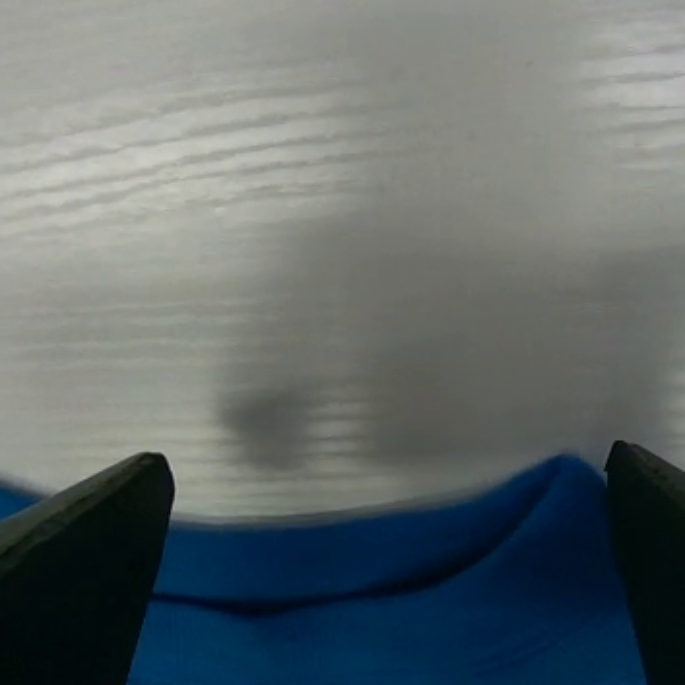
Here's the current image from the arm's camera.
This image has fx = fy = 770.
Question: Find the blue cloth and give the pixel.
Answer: (392, 672)

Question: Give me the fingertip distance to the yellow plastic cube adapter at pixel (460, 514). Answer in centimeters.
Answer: There isn't a yellow plastic cube adapter in this view.

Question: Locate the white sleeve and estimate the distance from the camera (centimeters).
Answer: I'd need a view that shows the white sleeve, and this one doesn't.

